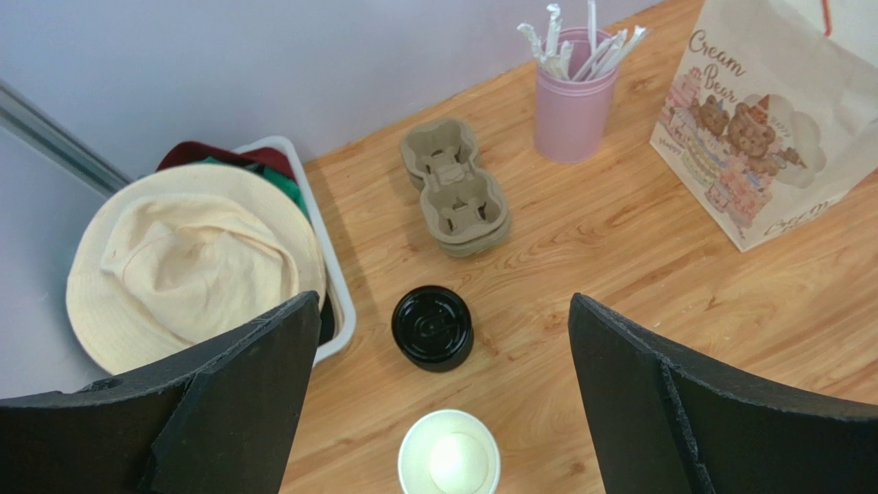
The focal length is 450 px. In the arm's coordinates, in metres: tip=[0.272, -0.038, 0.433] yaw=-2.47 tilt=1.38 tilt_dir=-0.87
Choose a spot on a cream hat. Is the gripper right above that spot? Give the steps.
Cream hat: at (199, 252)
Where the gripper would land: (505, 442)
Offset right in the picture ≈ -0.296 m
Offset up in the picture ≈ 0.165 m
Picture right, in the arm's axes = (cos(yaw), sin(yaw)) = (cos(-2.47), sin(-2.47)) = (-0.783, -0.622)
Picture up, in the arm's axes = (-sin(yaw), cos(yaw)) = (0.622, -0.783)
Move = offset right × picture right + offset up × picture up = -0.296 × (-0.783, -0.622) + 0.165 × (0.622, -0.783) = (0.334, 0.055) m
Target = tip + move = (0.272, -0.038) + (0.334, 0.055) = (0.606, 0.017) m
Length of the move = √(0.334² + 0.055²) = 0.338 m
Lined up (within 0.02 m)? 0.338 ≥ 0.02, so no
